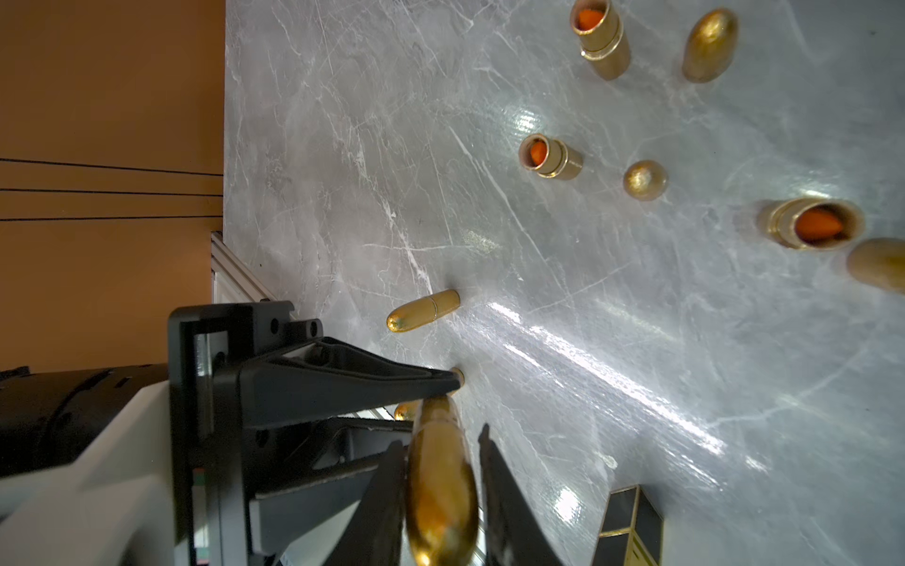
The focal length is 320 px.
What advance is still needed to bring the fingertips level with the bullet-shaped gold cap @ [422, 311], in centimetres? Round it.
14 cm ahead.
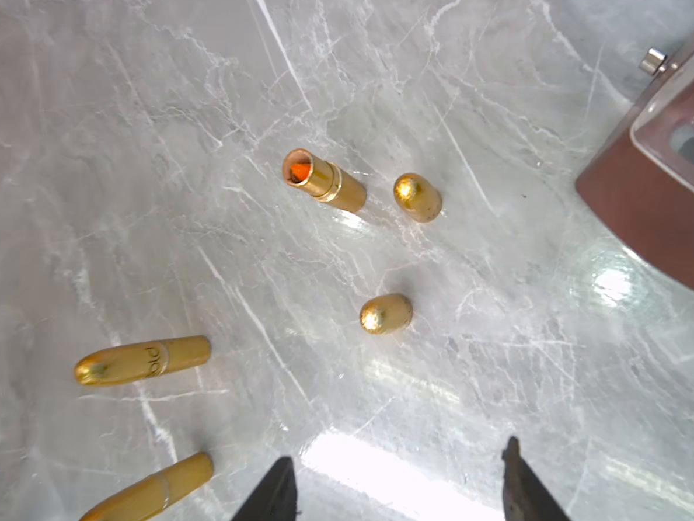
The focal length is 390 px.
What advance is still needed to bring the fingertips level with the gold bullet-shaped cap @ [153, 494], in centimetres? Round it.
7 cm ahead.
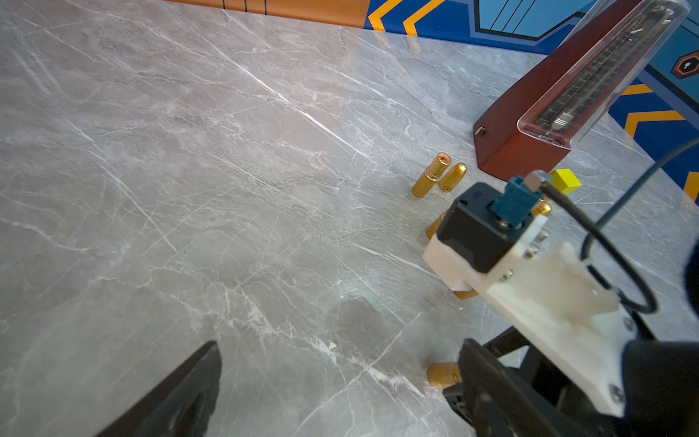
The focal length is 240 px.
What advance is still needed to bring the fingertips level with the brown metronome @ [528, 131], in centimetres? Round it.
26 cm ahead.
